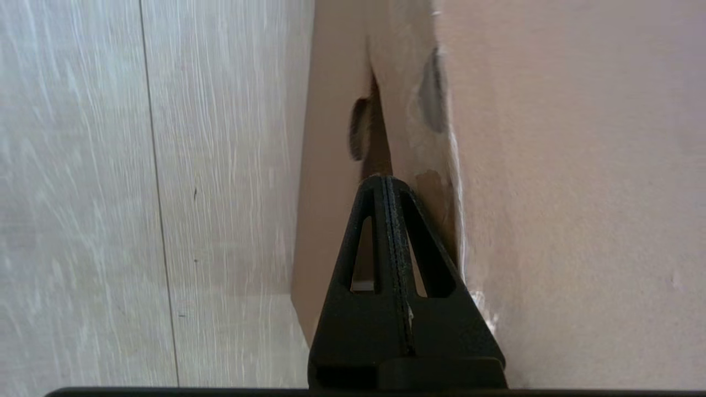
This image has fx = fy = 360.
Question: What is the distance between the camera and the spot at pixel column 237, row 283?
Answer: Around 318 mm

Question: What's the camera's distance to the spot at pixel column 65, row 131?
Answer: Around 244 mm

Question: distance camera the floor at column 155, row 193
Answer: Around 276 mm

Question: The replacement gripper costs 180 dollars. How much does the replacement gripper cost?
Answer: 180 dollars

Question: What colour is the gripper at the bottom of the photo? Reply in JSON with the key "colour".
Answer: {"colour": "black"}

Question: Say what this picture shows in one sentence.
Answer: A black gripper is up close to a brown cardboard object on a pale wood-look surface.

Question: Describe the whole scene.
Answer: A black gripper with openings in its fingers points into the view from the bottom edge. Brown cardboard with some worn edges and dark spots fills the right side. On the left is a pale, wood-grained surface with a thin dark seam running along it.

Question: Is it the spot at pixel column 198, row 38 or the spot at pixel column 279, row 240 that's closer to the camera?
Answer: The spot at pixel column 198, row 38

